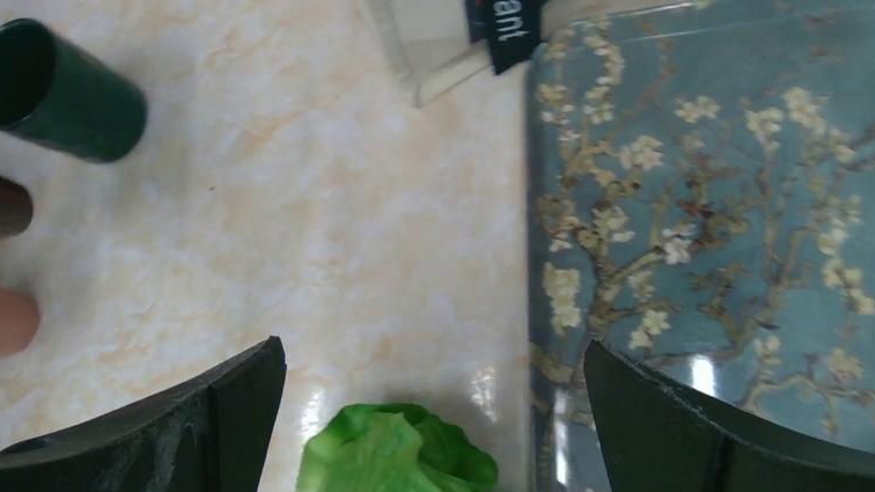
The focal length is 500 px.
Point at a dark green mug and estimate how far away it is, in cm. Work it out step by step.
Pixel: (50, 97)
Edges: (29, 140), (86, 53)
Span in the image = √((86 − 29)² + (140 − 53)²) = 104 px
Real span ≈ 7.9 cm
Distance = focal length × real span / span in the image = 500 × 7.9 / 104 = 38.0 cm
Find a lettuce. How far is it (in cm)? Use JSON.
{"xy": [398, 479], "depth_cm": 25.1}
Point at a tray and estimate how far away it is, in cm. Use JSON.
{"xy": [732, 124], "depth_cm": 31.3}
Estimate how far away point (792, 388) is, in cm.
28.4
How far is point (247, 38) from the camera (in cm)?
42.6
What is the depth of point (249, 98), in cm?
41.6
